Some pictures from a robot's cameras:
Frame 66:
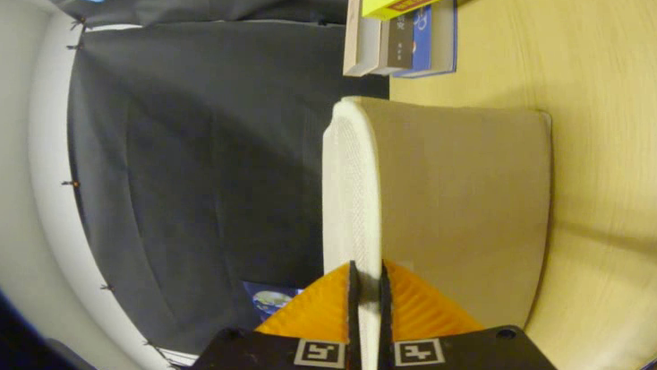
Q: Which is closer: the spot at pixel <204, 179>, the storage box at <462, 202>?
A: the storage box at <462, 202>
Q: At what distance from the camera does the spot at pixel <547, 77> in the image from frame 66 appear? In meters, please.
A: ~0.173 meters
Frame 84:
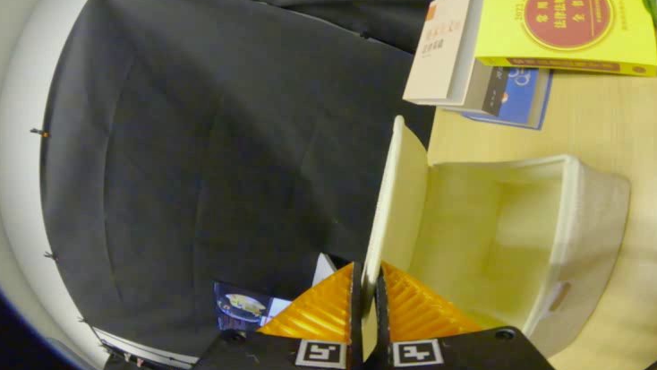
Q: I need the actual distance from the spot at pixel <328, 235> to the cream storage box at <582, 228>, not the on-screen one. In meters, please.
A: ~0.921 meters
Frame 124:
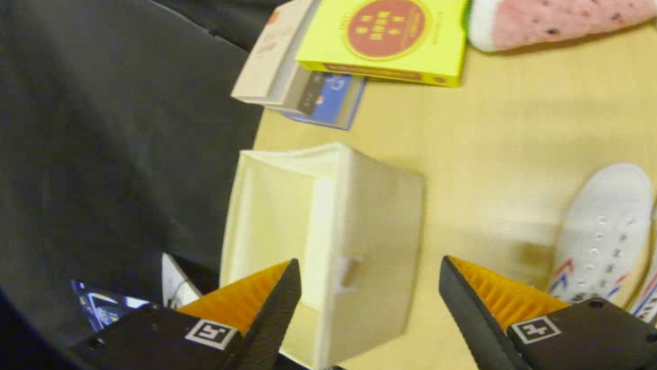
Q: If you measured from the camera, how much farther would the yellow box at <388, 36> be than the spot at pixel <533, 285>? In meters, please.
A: ~0.111 meters
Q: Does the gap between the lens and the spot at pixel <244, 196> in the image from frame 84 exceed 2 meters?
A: no
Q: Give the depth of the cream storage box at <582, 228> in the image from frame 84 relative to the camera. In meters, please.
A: ~0.154 meters
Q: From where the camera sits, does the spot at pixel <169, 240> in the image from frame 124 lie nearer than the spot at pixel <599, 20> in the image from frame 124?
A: no
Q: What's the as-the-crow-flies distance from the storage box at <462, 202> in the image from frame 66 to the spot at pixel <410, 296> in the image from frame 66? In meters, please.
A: ~0.079 meters
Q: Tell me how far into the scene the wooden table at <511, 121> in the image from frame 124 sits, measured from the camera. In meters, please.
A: ~0.296 meters
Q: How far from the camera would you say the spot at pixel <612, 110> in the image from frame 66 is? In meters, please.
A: ~0.114 meters
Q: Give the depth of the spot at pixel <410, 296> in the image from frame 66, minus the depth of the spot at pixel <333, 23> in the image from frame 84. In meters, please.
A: -0.687 meters
